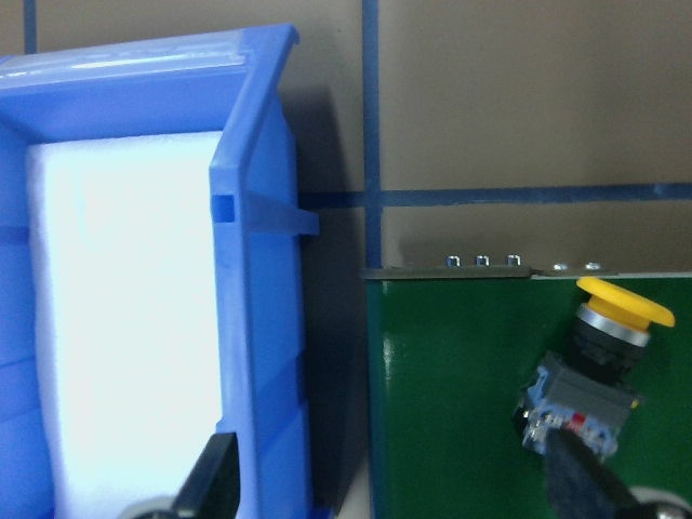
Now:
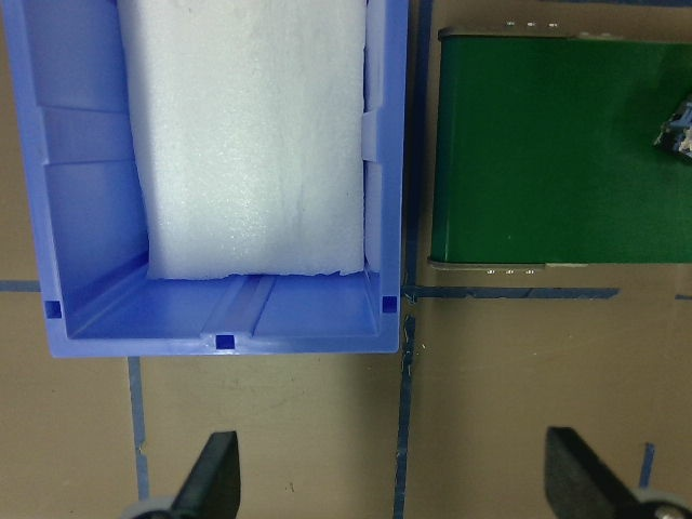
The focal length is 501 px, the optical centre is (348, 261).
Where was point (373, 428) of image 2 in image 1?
out of view
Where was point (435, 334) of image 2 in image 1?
out of view
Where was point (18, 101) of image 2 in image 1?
out of view
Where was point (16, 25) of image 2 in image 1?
out of view
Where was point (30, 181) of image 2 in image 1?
out of view
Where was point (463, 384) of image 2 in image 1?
out of view
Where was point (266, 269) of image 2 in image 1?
hidden
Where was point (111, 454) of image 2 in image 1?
out of view
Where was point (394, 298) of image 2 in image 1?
out of view
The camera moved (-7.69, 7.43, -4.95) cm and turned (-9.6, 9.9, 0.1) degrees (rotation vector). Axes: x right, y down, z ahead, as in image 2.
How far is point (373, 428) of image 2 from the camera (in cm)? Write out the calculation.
Match in image 1: out of view, so can't triangulate
Estimated depth ≈ 45.9 cm
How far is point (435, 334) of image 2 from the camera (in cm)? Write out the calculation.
Match in image 1: out of view, so can't triangulate
Estimated depth ≈ 44.0 cm
